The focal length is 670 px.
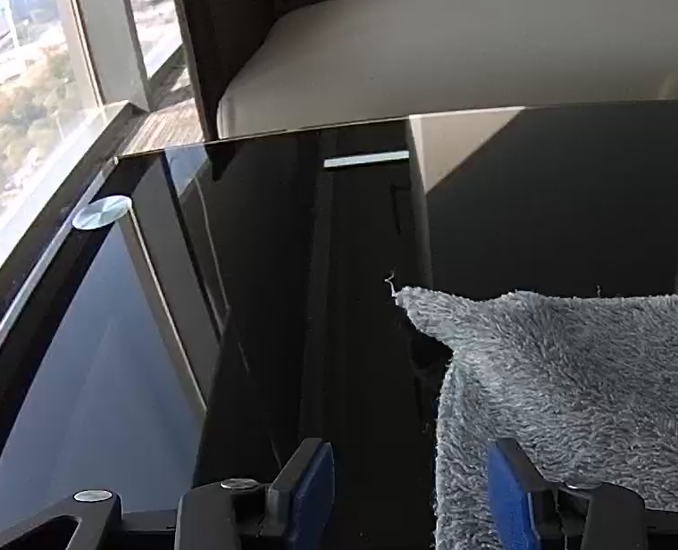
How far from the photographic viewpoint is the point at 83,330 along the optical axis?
0.999 ft

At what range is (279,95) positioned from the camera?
704mm

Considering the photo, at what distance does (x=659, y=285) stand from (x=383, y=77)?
0.501m

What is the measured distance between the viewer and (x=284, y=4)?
124.6 cm

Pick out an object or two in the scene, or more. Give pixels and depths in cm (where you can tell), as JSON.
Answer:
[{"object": "small metal disc", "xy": [102, 212], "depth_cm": 40.4}, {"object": "beige sofa", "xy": [622, 30], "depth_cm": 73.7}, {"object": "black glass table", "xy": [622, 207]}]

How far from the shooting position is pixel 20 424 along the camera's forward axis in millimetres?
257

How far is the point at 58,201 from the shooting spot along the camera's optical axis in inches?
65.12

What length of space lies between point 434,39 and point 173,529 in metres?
0.748

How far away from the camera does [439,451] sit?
208mm

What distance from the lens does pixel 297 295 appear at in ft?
0.989

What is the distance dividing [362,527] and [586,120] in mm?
325

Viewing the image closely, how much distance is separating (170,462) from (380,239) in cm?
15.5

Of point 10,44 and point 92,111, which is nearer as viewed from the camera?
point 10,44

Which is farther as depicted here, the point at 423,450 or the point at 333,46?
the point at 333,46

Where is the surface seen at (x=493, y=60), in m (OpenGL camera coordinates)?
(0.171, 0.245, -0.717)

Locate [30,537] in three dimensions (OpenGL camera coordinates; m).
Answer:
(-0.046, -0.038, -0.085)

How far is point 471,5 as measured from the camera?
894 millimetres

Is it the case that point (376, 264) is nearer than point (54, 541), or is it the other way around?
point (54, 541)
